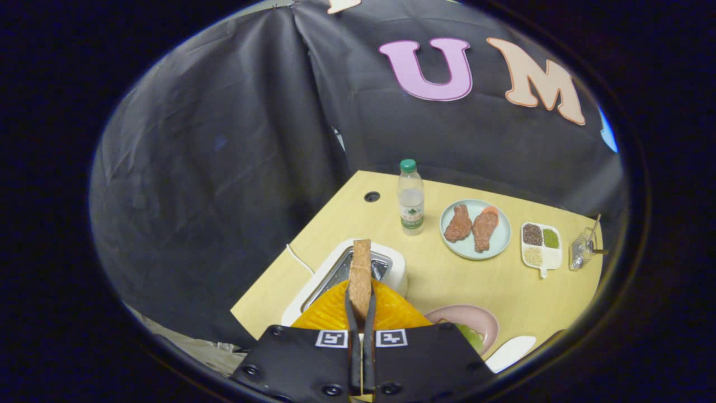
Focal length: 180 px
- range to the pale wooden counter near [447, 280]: 0.35 meters.
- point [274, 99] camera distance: 0.49 meters.
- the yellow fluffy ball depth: No yellow fluffy ball visible.
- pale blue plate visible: True.
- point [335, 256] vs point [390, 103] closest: Point [335, 256].
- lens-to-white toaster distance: 0.25 meters.
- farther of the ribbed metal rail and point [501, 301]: Not in the image.
